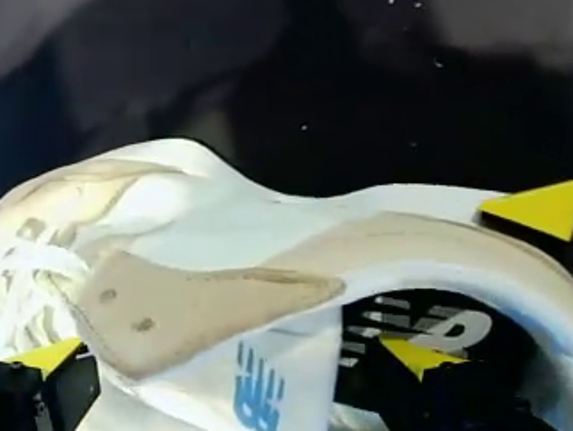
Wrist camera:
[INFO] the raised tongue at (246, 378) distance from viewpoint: 8 centimetres
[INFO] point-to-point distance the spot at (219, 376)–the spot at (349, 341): 6 centimetres
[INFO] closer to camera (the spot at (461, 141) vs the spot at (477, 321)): The spot at (477, 321)
